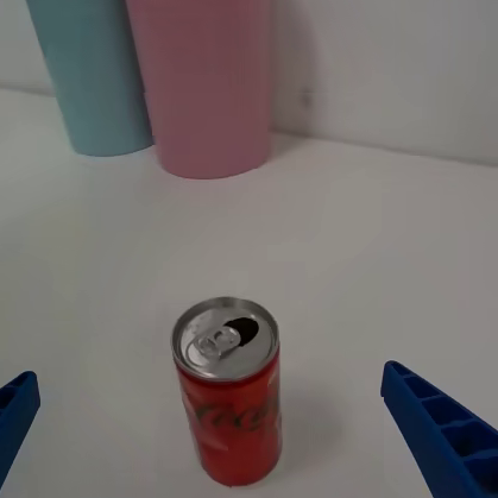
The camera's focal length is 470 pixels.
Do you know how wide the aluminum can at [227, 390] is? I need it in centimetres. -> Approximately 4.9 centimetres
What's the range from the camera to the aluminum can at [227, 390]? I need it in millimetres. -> Approximately 210 millimetres
